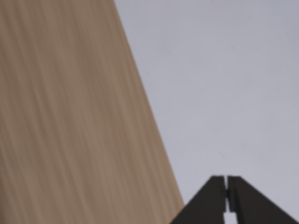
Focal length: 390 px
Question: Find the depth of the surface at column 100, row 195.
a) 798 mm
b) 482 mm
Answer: b) 482 mm

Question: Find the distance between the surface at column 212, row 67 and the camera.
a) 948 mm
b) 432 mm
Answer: b) 432 mm

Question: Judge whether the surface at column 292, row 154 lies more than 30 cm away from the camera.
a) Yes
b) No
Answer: a) Yes

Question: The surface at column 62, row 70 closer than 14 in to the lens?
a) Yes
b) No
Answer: b) No

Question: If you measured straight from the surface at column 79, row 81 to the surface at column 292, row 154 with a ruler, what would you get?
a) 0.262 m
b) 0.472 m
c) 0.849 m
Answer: a) 0.262 m

